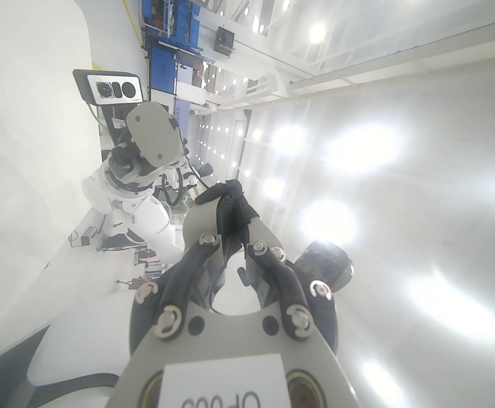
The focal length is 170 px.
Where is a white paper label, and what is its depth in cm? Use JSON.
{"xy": [221, 380], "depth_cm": 4.8}
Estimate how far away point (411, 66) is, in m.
3.116
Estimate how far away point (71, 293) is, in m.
2.009
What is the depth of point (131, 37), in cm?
345.3
